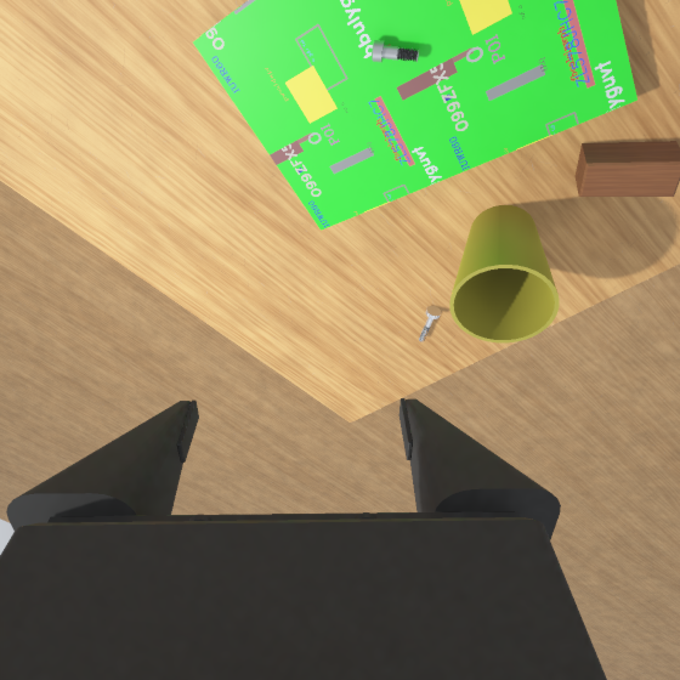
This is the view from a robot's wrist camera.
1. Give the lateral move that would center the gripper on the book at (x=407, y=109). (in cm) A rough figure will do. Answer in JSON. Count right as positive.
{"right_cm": 6}
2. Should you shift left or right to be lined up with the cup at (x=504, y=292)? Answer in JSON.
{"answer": "right"}
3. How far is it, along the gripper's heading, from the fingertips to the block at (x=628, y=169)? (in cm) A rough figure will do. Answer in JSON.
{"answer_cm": 23}
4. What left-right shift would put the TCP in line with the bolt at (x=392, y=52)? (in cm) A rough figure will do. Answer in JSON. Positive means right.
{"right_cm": 5}
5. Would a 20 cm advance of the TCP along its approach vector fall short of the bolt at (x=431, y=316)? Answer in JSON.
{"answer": true}
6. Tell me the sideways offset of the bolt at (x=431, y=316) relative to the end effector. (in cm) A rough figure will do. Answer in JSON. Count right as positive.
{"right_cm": 11}
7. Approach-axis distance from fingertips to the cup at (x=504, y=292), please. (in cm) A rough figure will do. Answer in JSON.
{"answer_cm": 26}
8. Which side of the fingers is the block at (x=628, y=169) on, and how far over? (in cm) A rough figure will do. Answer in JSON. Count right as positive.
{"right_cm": 21}
